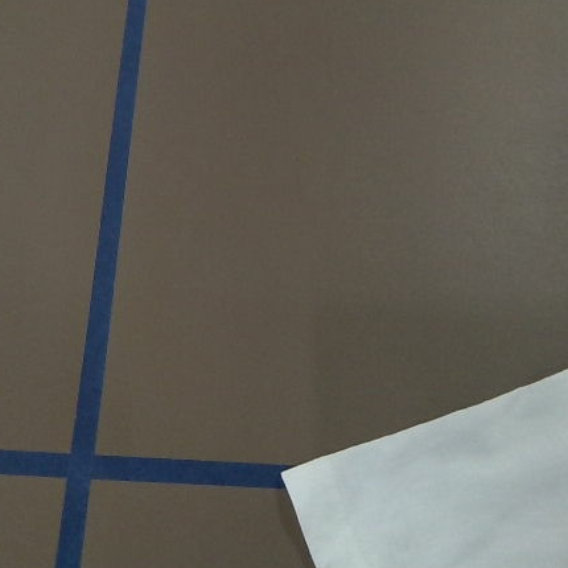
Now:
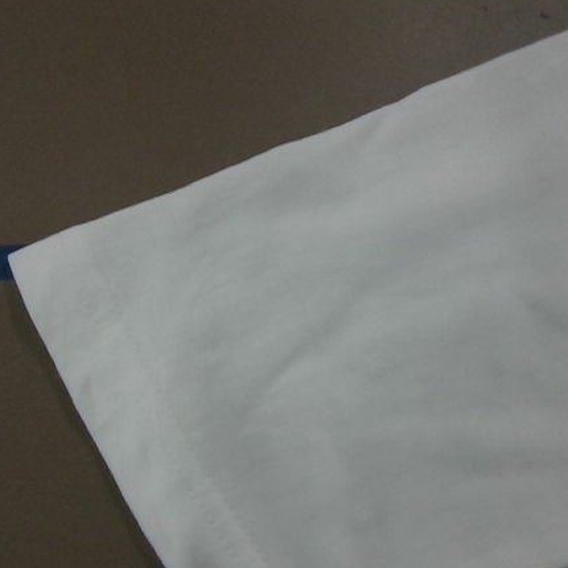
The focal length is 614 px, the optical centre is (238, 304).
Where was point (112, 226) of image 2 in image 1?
[346, 459]
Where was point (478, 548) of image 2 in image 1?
out of view
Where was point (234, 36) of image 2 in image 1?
[425, 331]
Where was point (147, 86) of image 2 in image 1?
[369, 362]
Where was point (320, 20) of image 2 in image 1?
[481, 323]
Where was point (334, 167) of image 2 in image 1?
[488, 429]
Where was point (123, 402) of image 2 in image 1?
out of view
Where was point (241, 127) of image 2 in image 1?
[428, 396]
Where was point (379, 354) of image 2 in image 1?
[513, 565]
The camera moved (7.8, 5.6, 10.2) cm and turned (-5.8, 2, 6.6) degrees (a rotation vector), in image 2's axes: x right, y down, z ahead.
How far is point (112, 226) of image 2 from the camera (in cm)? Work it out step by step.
In image 1: (346, 459)
Lens distortion: small
Corrected for the turn = (346, 459) rotated by (5.8, -2, -6.6) degrees = (335, 382)
Shift in x = 335 - 112 = 223 px
Pixels from centre = 335 - 238 = 97 px
Depth = (focal length * move right - pixels from centre * move ahead) / shift = (614 * 7.8 - 97 * 10.2) / 223 = (4789.2 - 989.4) / 223 = 3799.8 / 223 = 17.0 cm
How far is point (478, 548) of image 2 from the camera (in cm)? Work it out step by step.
In image 1: out of view, so can't triangulate
Depth ≈ 16.1 cm
